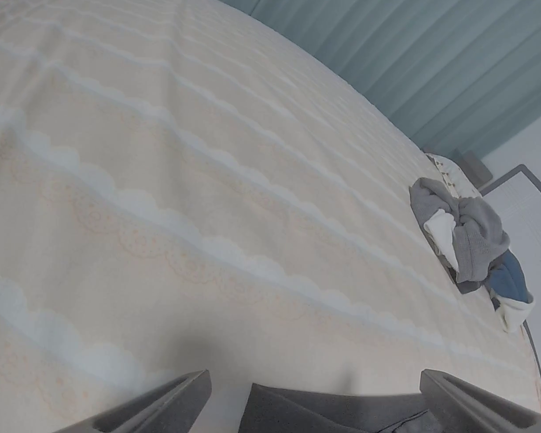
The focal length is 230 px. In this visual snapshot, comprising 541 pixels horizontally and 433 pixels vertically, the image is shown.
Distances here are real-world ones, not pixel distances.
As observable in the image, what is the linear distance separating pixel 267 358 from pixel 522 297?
664mm

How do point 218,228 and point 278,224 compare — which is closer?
point 218,228

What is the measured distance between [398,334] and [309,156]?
20.6 cm

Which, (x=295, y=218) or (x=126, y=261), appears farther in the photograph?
(x=295, y=218)

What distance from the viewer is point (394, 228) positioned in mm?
268

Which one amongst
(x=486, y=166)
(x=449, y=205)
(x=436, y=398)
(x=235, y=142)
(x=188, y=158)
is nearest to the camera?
(x=436, y=398)

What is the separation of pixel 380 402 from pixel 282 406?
7.3 cm

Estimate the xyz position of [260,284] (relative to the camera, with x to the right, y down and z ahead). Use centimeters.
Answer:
(-0.6, 3.9, 12.9)

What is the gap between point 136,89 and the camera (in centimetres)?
18.2

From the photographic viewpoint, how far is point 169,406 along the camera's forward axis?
5.7 centimetres

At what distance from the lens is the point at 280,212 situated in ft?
0.577

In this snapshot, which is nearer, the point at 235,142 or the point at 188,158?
the point at 188,158

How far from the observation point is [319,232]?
0.184 m

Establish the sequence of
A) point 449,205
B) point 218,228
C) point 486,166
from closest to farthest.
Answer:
point 218,228 < point 449,205 < point 486,166

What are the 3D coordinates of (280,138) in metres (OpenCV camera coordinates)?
(0.009, -0.084, 0.248)

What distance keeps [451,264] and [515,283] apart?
331 millimetres

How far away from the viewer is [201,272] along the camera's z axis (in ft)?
0.383

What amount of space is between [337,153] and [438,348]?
0.277 m

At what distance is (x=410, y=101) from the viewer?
118.3cm

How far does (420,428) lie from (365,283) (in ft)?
0.409

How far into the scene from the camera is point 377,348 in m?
0.137

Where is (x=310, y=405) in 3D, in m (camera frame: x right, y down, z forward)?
(0.017, 0.092, 0.087)

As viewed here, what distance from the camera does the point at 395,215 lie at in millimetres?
297
